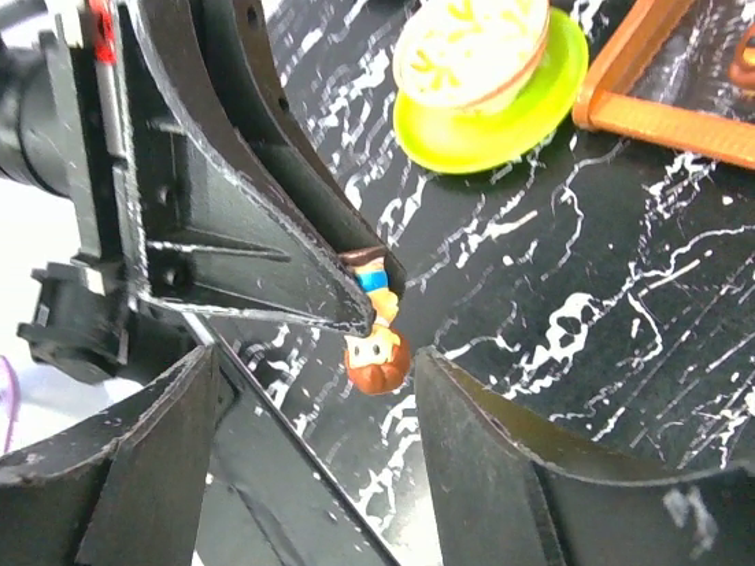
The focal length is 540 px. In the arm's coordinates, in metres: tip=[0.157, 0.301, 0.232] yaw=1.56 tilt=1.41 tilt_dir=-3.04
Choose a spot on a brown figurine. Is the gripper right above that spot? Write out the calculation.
Brown figurine: pixel (376, 359)
Spot straight below the gripper: (383, 395)
Offset right in the image ≈ 0.001 m
Offset up in the image ≈ 0.011 m
Image right, in the arm's axes = (cos(yaw), sin(yaw)) = (cos(1.56), sin(1.56)) = (0.011, 1.000)
Image up, in the arm's axes = (-sin(yaw), cos(yaw)) = (-1.000, 0.011)
Move = offset right × image right + offset up × image up = 0.001 × (0.011, 1.000) + 0.011 × (-1.000, 0.011) = (-0.011, 0.001) m
Goal = tip + move = (0.157, 0.301) + (-0.011, 0.001) = (0.146, 0.302) m
Length of the move = √((-0.011)² + 0.001²) = 0.011 m
Lined up (within 0.02 m)? 0.011 < 0.02, so yes
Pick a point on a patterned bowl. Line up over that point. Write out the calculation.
Patterned bowl: pixel (467, 52)
Spot straight below the gripper: (383, 395)
Offset right in the image ≈ 0.018 m
Offset up in the image ≈ 0.316 m
Image right, in the arm's axes = (cos(yaw), sin(yaw)) = (cos(1.56), sin(1.56)) = (0.011, 1.000)
Image up, in the arm's axes = (-sin(yaw), cos(yaw)) = (-1.000, 0.011)
Move = offset right × image right + offset up × image up = 0.018 × (0.011, 1.000) + 0.316 × (-1.000, 0.011) = (-0.316, 0.021) m
Goal = tip + move = (0.157, 0.301) + (-0.316, 0.021) = (-0.159, 0.322) m
Length of the move = √((-0.316)² + 0.021²) = 0.317 m
Lined up already (within 0.02 m)? 0.317 ≥ 0.02, so no
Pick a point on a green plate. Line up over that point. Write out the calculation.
Green plate: pixel (446, 140)
Spot straight below the gripper: (383, 395)
Offset right in the image ≈ -0.018 m (as if seen from straight overhead; perspective puts the point's pixel right of the landing spot)
Offset up in the image ≈ 0.255 m
Image right, in the arm's axes = (cos(yaw), sin(yaw)) = (cos(1.56), sin(1.56)) = (0.011, 1.000)
Image up, in the arm's axes = (-sin(yaw), cos(yaw)) = (-1.000, 0.011)
Move = offset right × image right + offset up × image up = -0.018 × (0.011, 1.000) + 0.255 × (-1.000, 0.011) = (-0.255, -0.015) m
Goal = tip + move = (0.157, 0.301) + (-0.255, -0.015) = (-0.098, 0.286) m
Length of the move = √((-0.255)² + (-0.015)²) = 0.255 m
Lined up already (within 0.02 m)? 0.255 ≥ 0.02, so no
